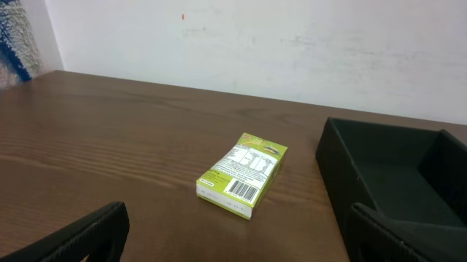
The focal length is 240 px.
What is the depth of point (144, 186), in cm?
31.8
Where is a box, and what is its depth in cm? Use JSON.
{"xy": [392, 167], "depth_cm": 40.5}
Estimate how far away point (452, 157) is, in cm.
34.2
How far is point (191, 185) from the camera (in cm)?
32.8
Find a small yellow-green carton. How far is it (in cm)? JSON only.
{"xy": [232, 185], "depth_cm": 29.1}
